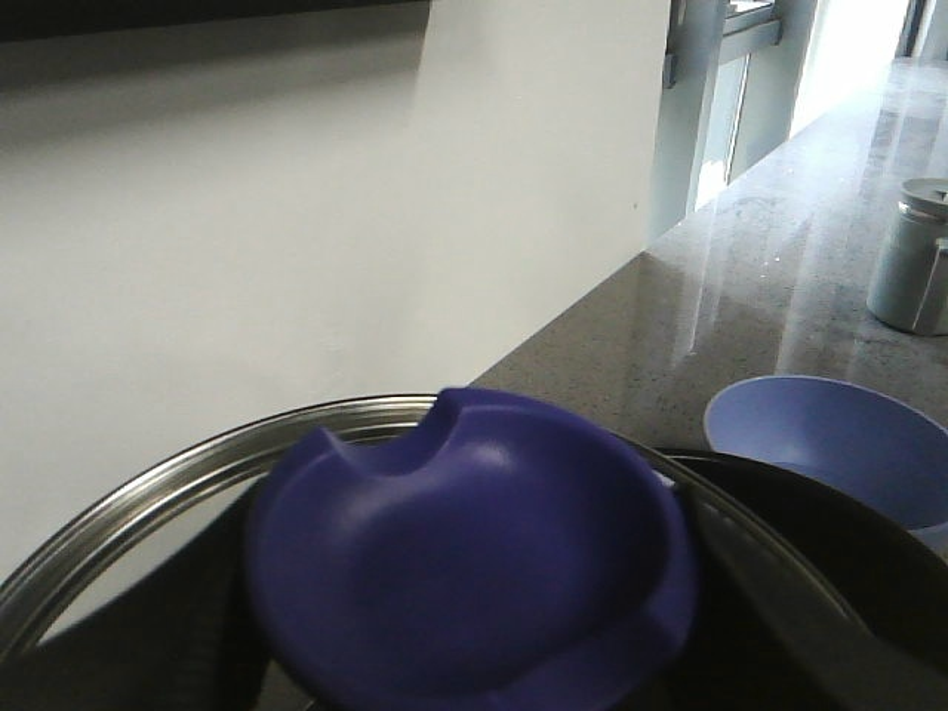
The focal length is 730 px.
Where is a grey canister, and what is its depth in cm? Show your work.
Position in the image: (907, 299)
Edge pixels: (907, 181), (907, 331)
Span in the image = 331 − 181 = 150 px
Actual span ≈ 13.6 cm
Depth = focal length × actual span ÷ span in the image = 730 × 13.6 ÷ 150 = 66.2 cm
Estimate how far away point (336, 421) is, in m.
0.19
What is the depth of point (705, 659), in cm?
8.5
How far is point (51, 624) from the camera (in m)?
0.15
